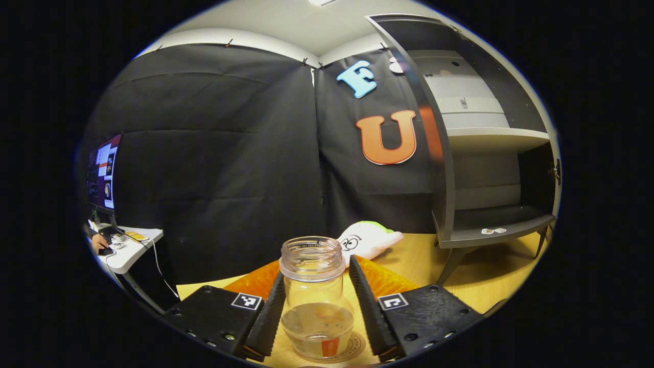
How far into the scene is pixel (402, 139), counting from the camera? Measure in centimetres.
Roughly 71.5 centimetres from the viewpoint.
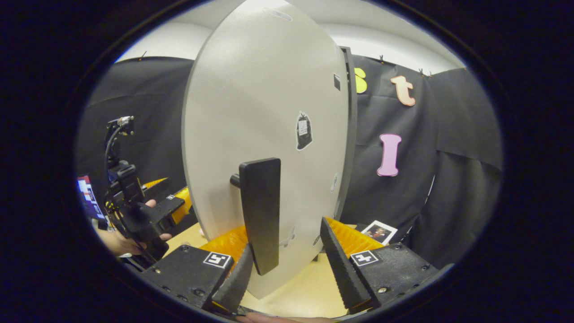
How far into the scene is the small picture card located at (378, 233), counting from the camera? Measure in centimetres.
Roughly 55.5 centimetres from the viewpoint.
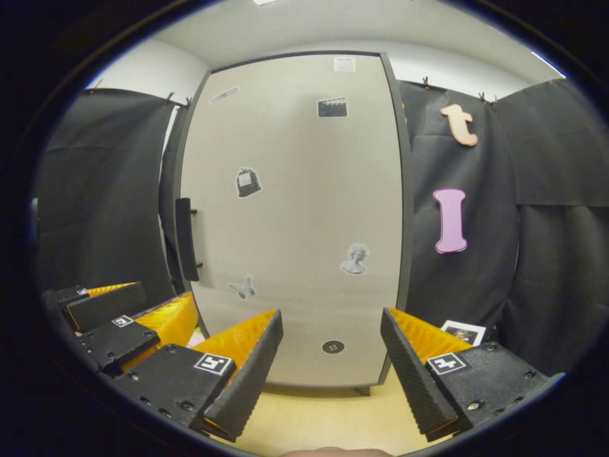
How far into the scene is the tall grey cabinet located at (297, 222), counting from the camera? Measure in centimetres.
Roughly 28.8 centimetres from the viewpoint.
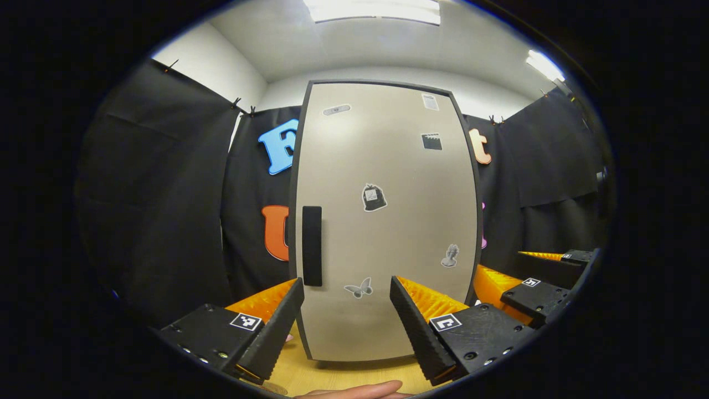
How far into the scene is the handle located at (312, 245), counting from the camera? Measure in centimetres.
Roughly 29.6 centimetres from the viewpoint.
